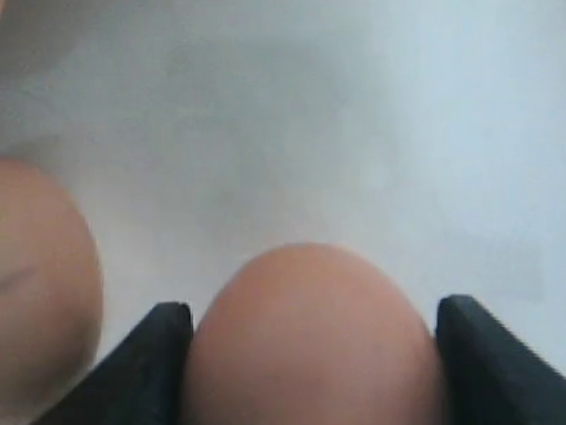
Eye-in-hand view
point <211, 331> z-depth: 10.4 cm
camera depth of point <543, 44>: 14.0 cm
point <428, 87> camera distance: 14.2 cm
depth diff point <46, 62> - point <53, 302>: 2.6 cm
